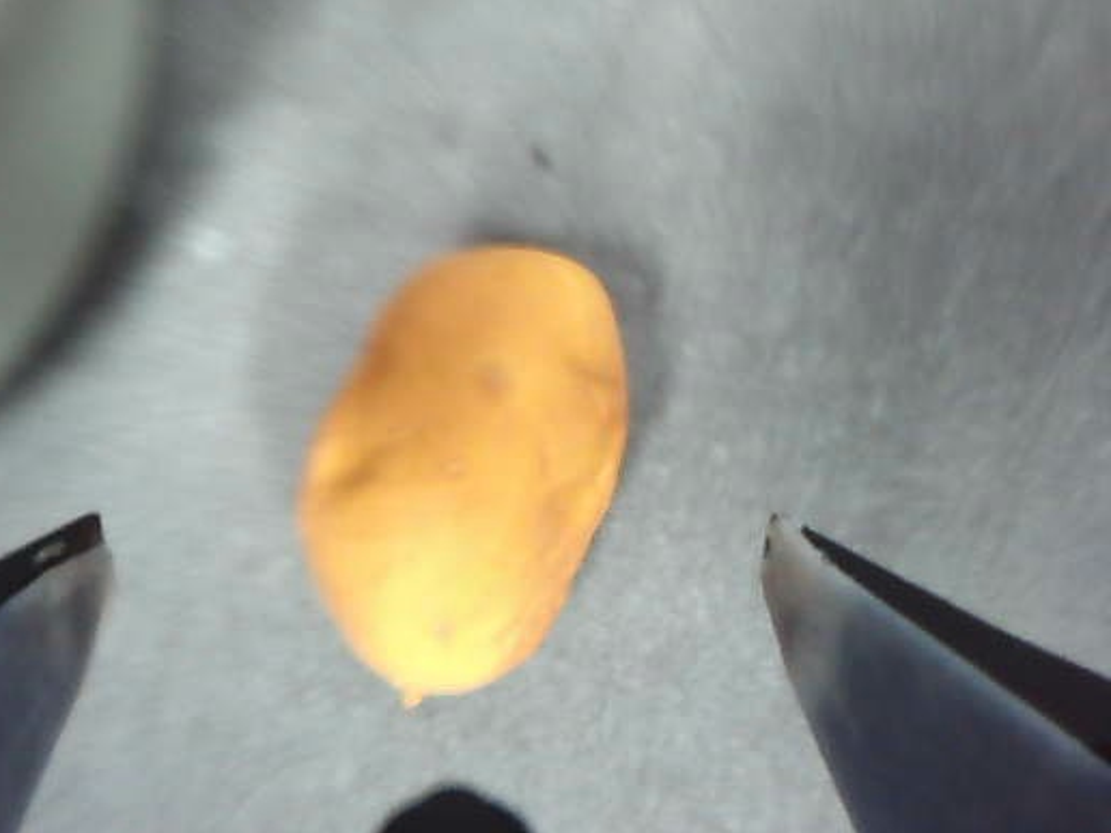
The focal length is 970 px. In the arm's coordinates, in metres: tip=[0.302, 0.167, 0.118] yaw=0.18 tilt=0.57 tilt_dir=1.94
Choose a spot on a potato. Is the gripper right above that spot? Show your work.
Potato: at (468, 461)
Where the gripper would land: (466, 538)
Gap right in the picture ≈ 0.001 m
Gap up in the picture ≈ 0.014 m
Picture right, in the arm's axes = (cos(yaw), sin(yaw)) = (cos(0.18), sin(0.18)) = (0.984, 0.179)
Picture up, in the arm's axes = (-sin(yaw), cos(yaw)) = (-0.179, 0.984)
Move = gap right * picture right + gap up * picture up = 0.001 * (0.984, 0.179) + 0.014 * (-0.179, 0.984) = (-0.002, 0.014) m
Target = tip + move = (0.302, 0.167) + (-0.002, 0.014) = (0.300, 0.181) m
Length of the move = sqrt((-0.002)^2 + 0.014^2) = 0.014 m
Lined up (within 0.02 m)? 0.014 < 0.02, so yes
